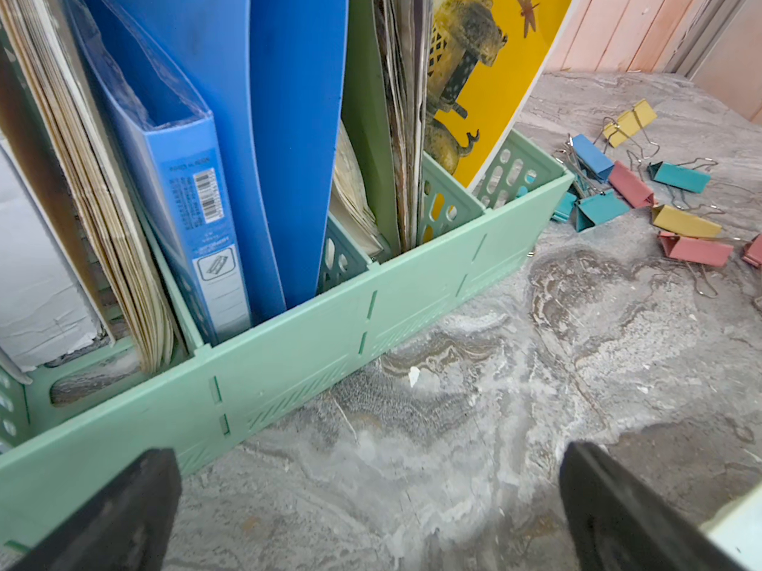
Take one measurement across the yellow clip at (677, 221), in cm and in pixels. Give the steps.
True size: about 6.2 cm
Endpoints: (652, 212), (717, 236)
Size in pixels = sqrt((717 - 652)^2 + (236 - 212)^2) = 69 px
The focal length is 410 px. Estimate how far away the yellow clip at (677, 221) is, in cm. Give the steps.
Depth = focal length * true size / size in pixels = 410 * 6.2 / 69 = 36.8 cm
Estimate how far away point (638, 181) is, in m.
0.403
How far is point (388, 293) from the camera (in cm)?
20.4
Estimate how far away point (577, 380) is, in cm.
26.4
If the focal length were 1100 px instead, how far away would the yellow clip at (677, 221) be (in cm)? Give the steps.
Depth = focal length * true size / size in pixels = 1100 * 6.2 / 69 = 98.8 cm
